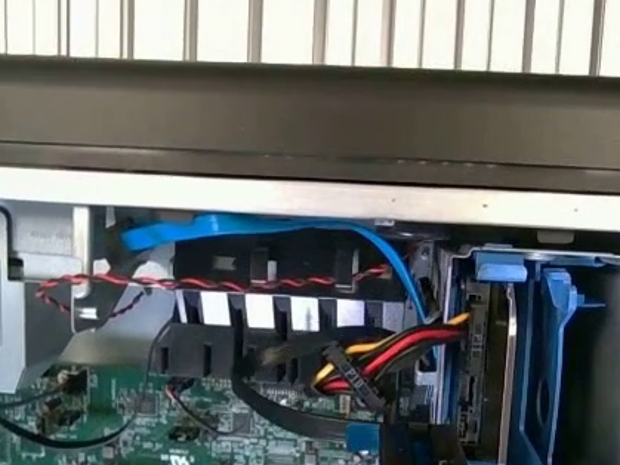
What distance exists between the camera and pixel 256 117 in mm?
188

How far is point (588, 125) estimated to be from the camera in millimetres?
171

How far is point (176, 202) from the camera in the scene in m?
0.195

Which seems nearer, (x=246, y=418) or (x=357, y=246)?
(x=357, y=246)

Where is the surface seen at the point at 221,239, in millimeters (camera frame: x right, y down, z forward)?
(-38, 3, 262)

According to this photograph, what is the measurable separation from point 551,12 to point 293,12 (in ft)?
0.504

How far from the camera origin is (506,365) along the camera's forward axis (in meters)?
0.196

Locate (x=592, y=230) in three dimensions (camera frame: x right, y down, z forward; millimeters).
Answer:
(87, -1, 172)

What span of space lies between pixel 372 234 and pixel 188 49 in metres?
0.209

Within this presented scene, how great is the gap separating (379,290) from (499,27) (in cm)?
19.5

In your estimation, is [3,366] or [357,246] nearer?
[357,246]

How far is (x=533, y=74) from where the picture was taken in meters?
0.181

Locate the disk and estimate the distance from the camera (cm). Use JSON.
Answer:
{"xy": [493, 366], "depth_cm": 19.7}

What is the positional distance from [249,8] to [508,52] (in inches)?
6.24

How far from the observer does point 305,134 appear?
7.30 inches

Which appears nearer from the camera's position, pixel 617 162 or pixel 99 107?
pixel 617 162

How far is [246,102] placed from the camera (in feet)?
0.619

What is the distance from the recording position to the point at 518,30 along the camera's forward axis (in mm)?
345
